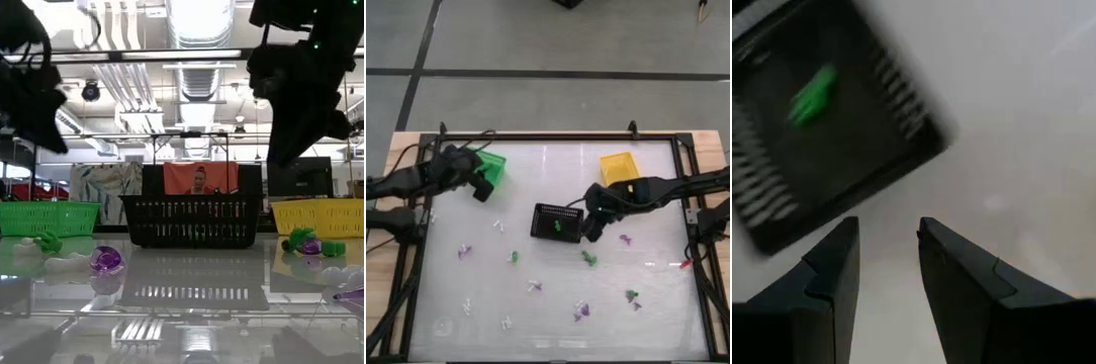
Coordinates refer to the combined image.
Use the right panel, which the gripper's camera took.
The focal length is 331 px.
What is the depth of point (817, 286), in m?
0.063
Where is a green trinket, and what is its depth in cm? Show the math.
Pixel: (812, 96)
Edges: (792, 121), (837, 73)
Apparent size = √((837 - 792)² + (121 - 73)²) = 66 px
Real size ≈ 4.2 cm
Distance from the camera = focal length × real size / apparent size = 331 × 4.2 / 66 = 21.1 cm
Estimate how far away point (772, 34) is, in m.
0.220
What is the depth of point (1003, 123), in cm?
19.4
